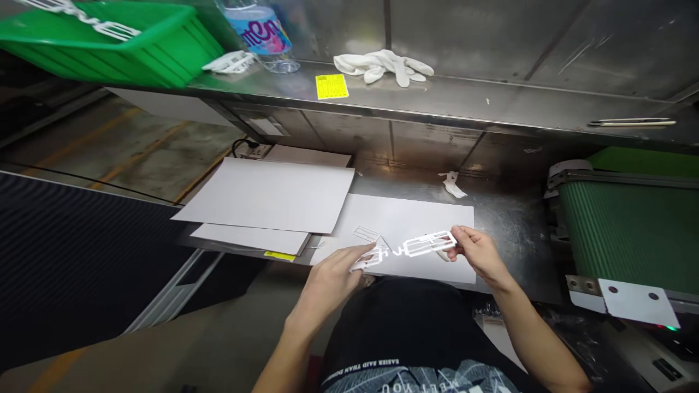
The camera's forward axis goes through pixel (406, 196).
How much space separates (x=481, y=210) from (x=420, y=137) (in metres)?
0.39

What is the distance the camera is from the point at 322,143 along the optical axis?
63.8 centimetres

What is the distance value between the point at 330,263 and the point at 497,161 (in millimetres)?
736

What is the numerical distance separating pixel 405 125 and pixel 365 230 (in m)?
0.45

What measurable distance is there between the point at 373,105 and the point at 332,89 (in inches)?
3.48

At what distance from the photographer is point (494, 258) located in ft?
0.93

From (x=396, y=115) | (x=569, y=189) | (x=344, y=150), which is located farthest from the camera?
(x=344, y=150)

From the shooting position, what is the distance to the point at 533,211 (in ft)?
2.11

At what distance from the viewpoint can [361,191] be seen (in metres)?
0.65

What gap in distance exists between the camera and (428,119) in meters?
0.30

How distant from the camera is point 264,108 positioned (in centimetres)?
51.0

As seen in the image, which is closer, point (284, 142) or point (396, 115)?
point (396, 115)

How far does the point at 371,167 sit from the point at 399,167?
11.2cm

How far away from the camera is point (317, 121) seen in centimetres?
52.3

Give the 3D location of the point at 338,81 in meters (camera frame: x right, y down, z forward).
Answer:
(-0.124, -0.279, 0.317)

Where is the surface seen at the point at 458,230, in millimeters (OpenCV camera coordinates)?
(93, 79, 305)

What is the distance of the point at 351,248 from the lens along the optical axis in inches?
12.03

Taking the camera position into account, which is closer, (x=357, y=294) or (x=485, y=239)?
(x=485, y=239)

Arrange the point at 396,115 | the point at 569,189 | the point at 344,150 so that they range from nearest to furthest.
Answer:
the point at 396,115
the point at 569,189
the point at 344,150

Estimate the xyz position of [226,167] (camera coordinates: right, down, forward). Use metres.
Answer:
(-0.651, -0.138, 0.629)

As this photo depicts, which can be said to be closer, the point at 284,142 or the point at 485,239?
the point at 485,239

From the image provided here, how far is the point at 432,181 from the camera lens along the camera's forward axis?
0.67m

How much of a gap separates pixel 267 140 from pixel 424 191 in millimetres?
663
